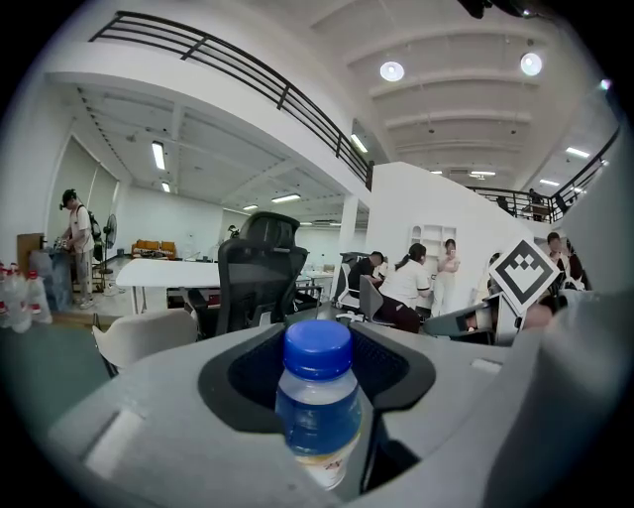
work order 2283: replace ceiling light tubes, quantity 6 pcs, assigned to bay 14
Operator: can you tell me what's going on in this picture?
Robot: a wide fisheye view of a bright white workspace with a blue-capped bottle up close, office chairs and tables behind it, several people around the room and a railed upper level above.
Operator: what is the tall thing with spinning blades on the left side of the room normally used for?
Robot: blowing air to cool people
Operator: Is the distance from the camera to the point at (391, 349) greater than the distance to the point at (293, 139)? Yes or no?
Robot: No
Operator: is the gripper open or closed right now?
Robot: it looks open
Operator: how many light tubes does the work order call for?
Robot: 6 pcs
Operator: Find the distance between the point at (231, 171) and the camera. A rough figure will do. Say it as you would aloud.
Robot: Three hundred thirteen centimetres
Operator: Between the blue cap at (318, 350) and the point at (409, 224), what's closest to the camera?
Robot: The blue cap at (318, 350)
